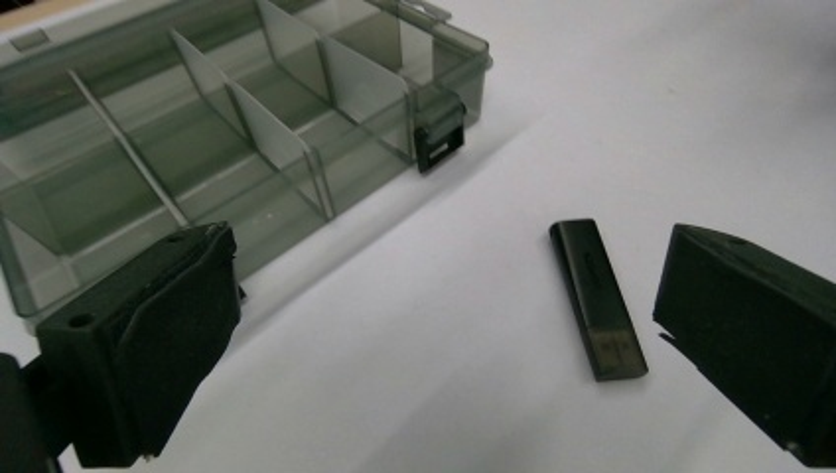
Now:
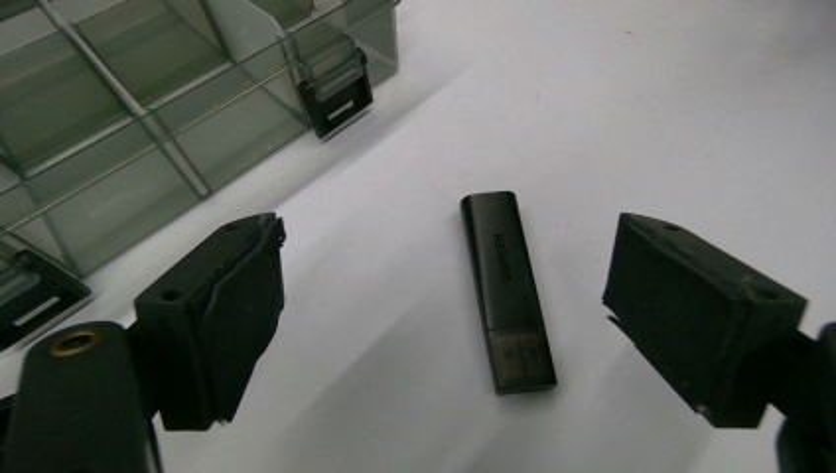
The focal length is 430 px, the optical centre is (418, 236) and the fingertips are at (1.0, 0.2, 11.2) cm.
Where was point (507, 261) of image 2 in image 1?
[596, 273]
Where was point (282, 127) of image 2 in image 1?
[388, 164]
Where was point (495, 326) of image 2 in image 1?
[592, 324]
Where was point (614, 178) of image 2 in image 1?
[674, 210]
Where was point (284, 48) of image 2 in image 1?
[409, 102]
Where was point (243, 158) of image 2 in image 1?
[358, 189]
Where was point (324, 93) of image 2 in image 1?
[433, 138]
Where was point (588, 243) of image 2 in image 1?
[658, 262]
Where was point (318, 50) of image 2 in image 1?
[432, 103]
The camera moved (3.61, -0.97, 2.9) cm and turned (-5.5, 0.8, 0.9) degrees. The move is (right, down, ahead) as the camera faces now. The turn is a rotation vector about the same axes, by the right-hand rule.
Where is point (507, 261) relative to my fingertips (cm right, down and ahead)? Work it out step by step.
Same point in image 1: (596, 273)
Lens distortion: small
Without the rotation = (596, 273) rotated by (5.5, -0.8, -0.9) degrees = (589, 229)
Disparity in x = 589 - 507 = 82 px
Pixels from centre = 589 - 418 = 171 px
Depth = (focal length * move right - pixels from centre * move ahead) / disparity = (430 * 3.61 - 171 * 2.9) / 82 = (1552.3 - 495.9) / 82 = 1056.4 / 82 = 12.9 cm
Right of the camera = (x - centre x) * depth / focal length = (507 - 418) * 12.9 / 430 = 2.7 cm
Down from the camera = (y - centre y) * depth / focal length = (261 - 236) * 12.9 / 430 = 0.8 cm
Offset = (right, down, depth) - fingertips = (2.7, 0.8, 12.9) - (1.0, 0.2, 11.2) = (1.7, 0.6, 1.7) cm
Between the fingers? maybe
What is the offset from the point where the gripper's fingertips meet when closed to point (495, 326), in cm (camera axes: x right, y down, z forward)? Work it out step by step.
Same point in image 1: (592, 324)
Lens distortion: small
Without the rotation = (592, 324) rotated by (5.5, -0.8, -0.9) degrees = (584, 279)
Disparity in x = 584 - 495 = 89 px
Pixels from centre = 584 - 418 = 166 px
Depth = (focal length * move right - pixels from centre * move ahead) / disparity = (430 * 3.61 - 166 * 2.9) / 89 = (1552.3 - 481.4) / 89 = 1070.9 / 89 = 12.0 cm
Right of the camera = (x - centre x) * depth / focal length = (495 - 418) * 12.0 / 430 = 2.1 cm
Down from the camera = (y - centre y) * depth / focal length = (326 - 236) * 12.0 / 430 = 2.5 cm
Offset = (right, down, depth) - fingertips = (2.1, 2.5, 12.0) - (1.0, 0.2, 11.2) = (1.1, 2.3, 0.8) cm
Between the fingers? no
